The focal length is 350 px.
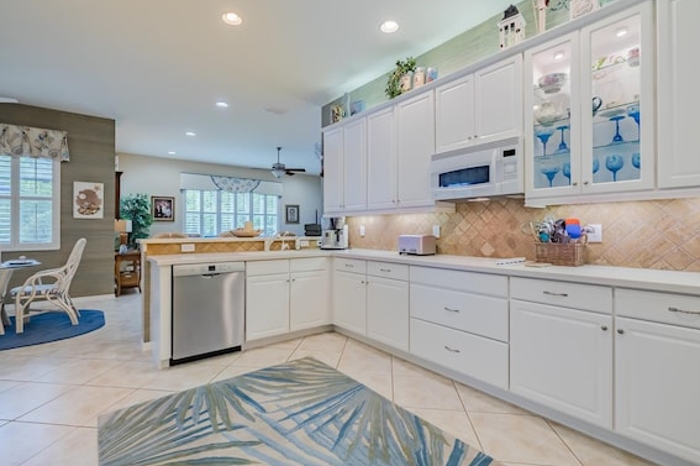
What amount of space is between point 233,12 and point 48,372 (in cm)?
341

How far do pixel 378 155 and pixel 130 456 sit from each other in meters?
3.12

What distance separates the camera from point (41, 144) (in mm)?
5208

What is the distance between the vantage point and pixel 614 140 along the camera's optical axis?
2129 millimetres

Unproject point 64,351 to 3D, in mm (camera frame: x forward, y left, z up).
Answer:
(3431, 2814, -1166)

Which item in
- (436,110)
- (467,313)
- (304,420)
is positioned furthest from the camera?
(436,110)

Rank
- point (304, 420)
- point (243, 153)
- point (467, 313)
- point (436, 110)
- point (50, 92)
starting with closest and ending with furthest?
point (304, 420) < point (467, 313) < point (436, 110) < point (50, 92) < point (243, 153)

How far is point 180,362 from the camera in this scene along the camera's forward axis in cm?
309

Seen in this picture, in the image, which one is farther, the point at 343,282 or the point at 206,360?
the point at 343,282

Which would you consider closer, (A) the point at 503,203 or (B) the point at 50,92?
(A) the point at 503,203

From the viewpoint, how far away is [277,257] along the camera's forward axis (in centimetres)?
356

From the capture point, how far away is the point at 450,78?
297 cm

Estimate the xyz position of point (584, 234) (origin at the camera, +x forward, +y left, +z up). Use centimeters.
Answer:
(238, -158, -1)

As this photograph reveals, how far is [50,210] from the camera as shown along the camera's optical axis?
5408 mm

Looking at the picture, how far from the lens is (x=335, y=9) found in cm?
291

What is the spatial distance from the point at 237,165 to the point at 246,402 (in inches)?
340

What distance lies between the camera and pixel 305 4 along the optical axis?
2834mm

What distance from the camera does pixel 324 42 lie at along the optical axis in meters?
3.43

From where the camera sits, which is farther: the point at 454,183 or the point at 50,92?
the point at 50,92

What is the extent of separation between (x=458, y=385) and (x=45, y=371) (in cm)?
342

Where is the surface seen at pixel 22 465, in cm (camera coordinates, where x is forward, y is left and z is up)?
(178, 167, -118)

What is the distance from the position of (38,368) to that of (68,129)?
4172mm

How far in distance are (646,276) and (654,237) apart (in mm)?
441
